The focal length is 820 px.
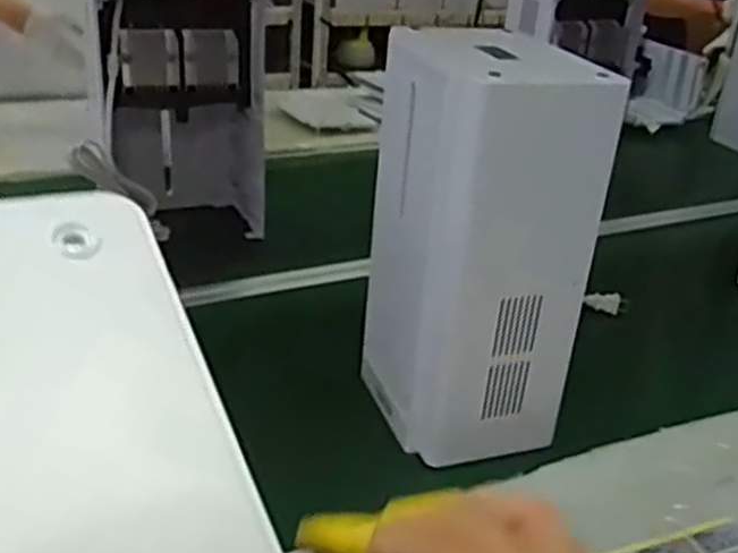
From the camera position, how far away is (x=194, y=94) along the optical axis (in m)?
1.029

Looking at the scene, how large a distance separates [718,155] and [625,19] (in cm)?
50.0

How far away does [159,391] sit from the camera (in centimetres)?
19.4

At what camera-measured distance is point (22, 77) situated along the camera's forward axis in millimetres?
1595

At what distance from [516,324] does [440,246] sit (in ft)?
0.320

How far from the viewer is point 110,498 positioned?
172mm

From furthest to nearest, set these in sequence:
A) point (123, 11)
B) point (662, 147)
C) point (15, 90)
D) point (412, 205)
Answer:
1. point (662, 147)
2. point (15, 90)
3. point (123, 11)
4. point (412, 205)

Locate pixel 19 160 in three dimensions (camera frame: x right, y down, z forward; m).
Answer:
(-0.676, -0.225, 1.648)

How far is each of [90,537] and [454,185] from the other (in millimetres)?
504

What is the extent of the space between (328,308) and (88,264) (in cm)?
80.9

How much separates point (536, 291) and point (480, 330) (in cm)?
5.8

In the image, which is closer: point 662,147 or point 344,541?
point 344,541

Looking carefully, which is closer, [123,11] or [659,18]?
[123,11]

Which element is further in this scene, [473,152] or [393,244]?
[393,244]

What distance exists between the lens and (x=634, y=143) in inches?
71.66

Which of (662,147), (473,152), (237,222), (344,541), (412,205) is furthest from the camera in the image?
(662,147)

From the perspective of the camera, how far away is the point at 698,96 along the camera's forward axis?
1.778 meters

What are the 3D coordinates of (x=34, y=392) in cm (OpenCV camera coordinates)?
(-7.4, 2.6, 18.7)

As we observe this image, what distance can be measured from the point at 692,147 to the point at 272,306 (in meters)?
1.125

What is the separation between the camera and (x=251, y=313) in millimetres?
1024

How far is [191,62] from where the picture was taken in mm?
1014

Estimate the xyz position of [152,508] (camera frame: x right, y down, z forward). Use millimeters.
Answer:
(-45, 48, 172)

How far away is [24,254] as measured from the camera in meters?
0.212
